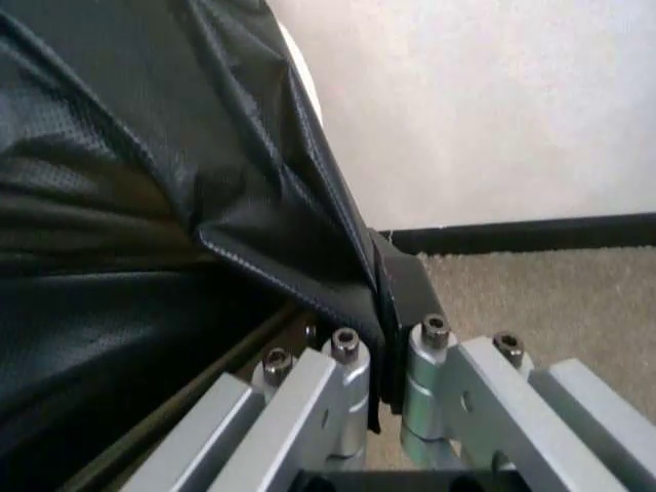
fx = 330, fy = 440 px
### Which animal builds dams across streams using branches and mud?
The beaver.

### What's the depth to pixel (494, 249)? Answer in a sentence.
Relative to the camera, pixel (494, 249) sits at a depth of 51.9 cm.

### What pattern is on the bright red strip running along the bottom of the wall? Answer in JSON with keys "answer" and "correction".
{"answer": null, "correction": "The strip along the bottom of the wall is black, not bright red, and it looks plain."}

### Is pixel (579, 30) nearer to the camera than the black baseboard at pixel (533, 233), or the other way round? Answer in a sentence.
The black baseboard at pixel (533, 233) and pixel (579, 30) differ in depth, and the closer of them is pixel (579, 30).

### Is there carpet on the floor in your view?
Yes, there is.

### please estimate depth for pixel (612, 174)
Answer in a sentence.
Measured from the camera, pixel (612, 174) is 41.1 cm away.

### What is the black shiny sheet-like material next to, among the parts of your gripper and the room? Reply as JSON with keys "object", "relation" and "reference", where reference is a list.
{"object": "black shiny material", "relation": "next to", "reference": ["gripper fingers", "wall"]}

